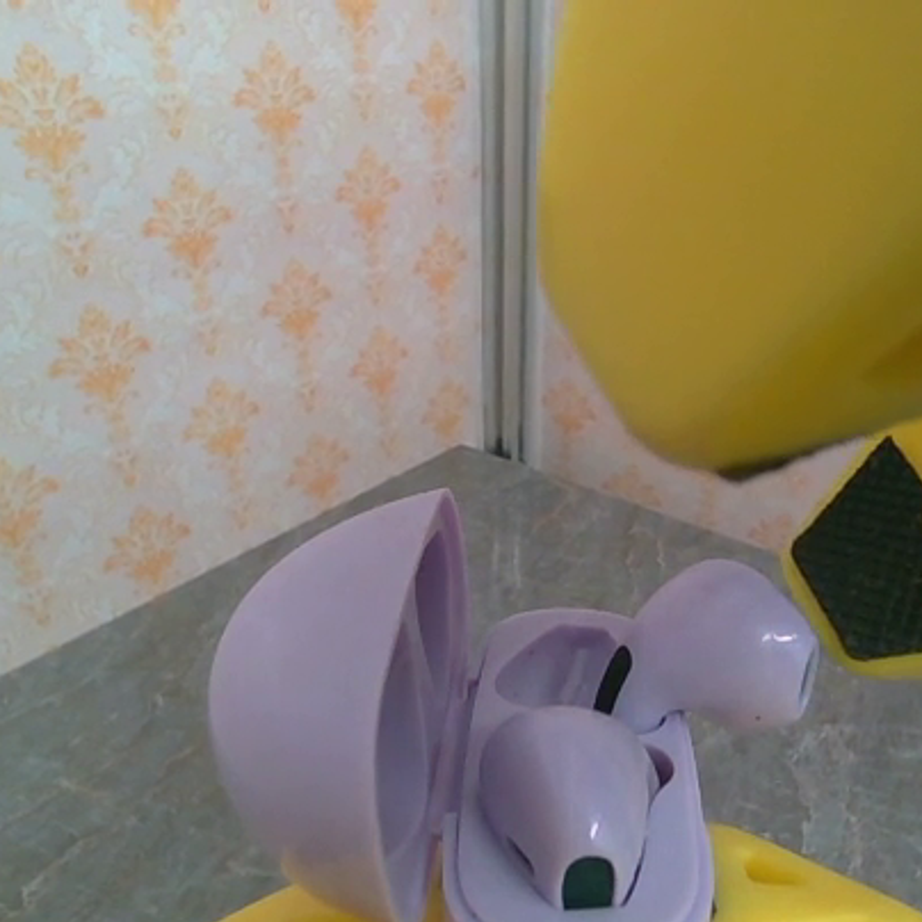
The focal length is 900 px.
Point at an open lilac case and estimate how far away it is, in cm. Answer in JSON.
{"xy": [334, 708], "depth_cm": 5.8}
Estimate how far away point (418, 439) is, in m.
0.75
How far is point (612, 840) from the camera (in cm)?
6.0
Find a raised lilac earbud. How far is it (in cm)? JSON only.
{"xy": [722, 646], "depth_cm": 7.5}
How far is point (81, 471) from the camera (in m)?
0.51
